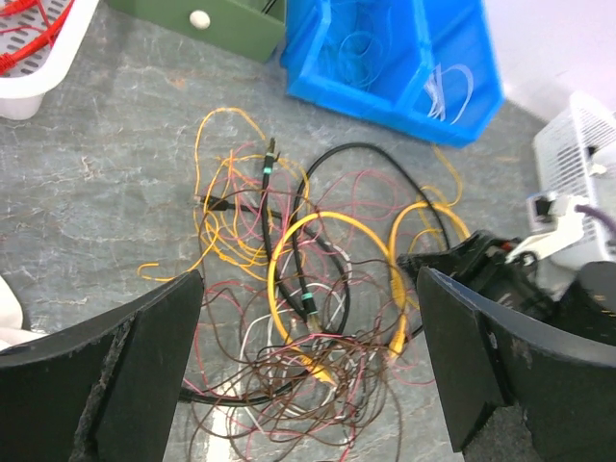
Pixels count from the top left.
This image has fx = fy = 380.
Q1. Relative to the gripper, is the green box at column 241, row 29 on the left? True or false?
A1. True

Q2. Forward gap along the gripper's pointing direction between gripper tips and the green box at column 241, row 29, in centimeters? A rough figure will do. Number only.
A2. 37

